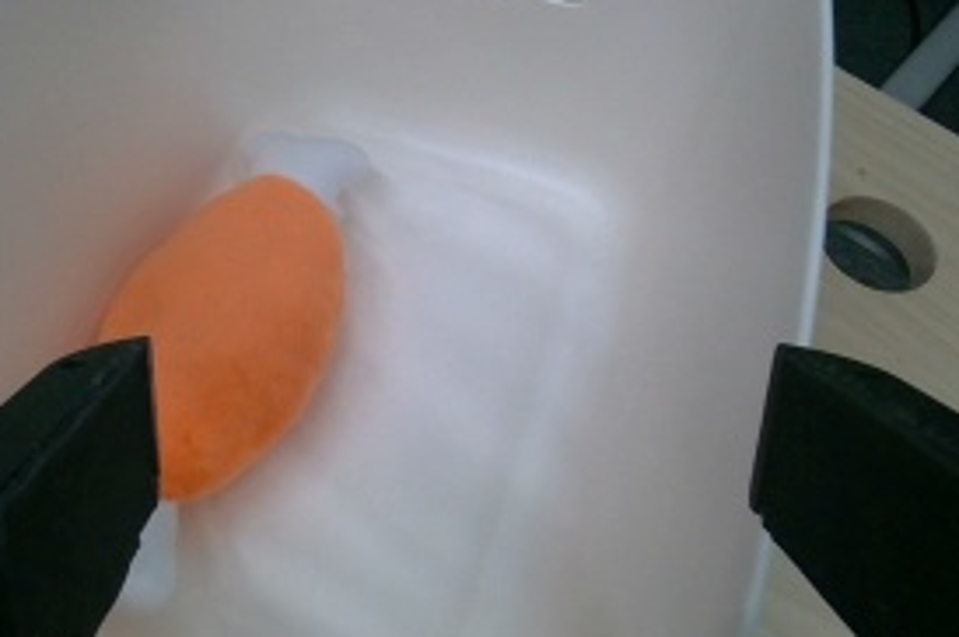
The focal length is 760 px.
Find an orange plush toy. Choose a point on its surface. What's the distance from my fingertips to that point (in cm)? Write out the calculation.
Where the fingertips would meet: at (439, 380), depth ≈ 11.2 cm
Orange plush toy: at (236, 292), depth ≈ 24.8 cm
Forward = object depth − fingertip depth = 24.8 − 11.2 = 13.6 cm
Right of the fingertips ≈ -5.5 cm
Down from the fingertips ≈ -1.9 cm
Straight-line distance = √(forward² + right² + down²) = √(13.6² + (-5.5)² + (-1.9)²) = 14.8 cm
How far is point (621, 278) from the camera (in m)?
0.301
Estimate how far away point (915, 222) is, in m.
0.333
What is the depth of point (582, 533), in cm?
25.5
